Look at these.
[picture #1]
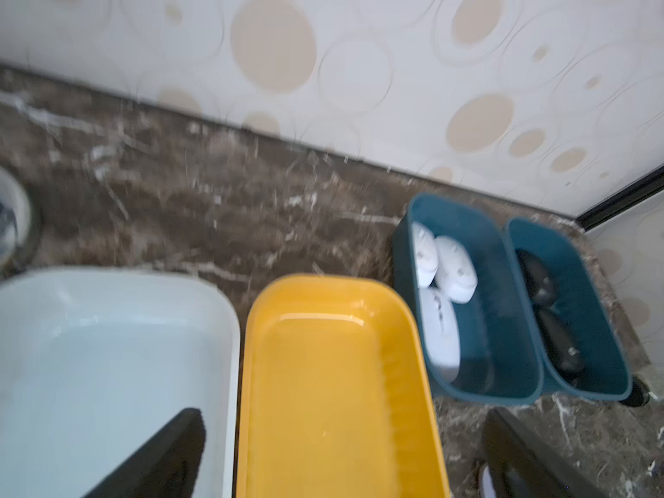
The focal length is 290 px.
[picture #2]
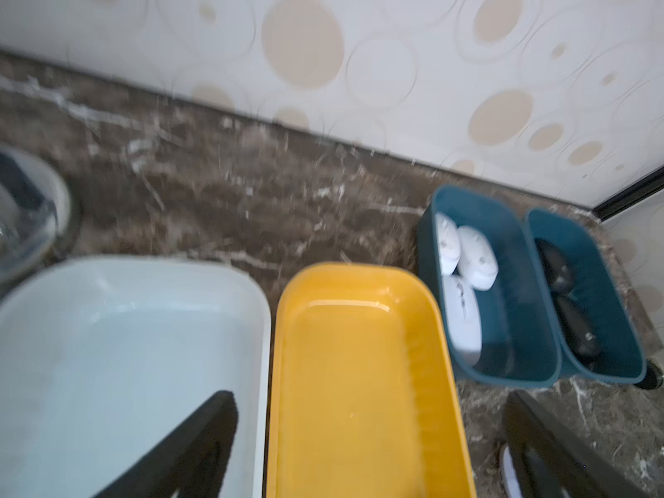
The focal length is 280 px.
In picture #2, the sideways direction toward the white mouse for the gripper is right.
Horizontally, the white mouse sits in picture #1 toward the right.
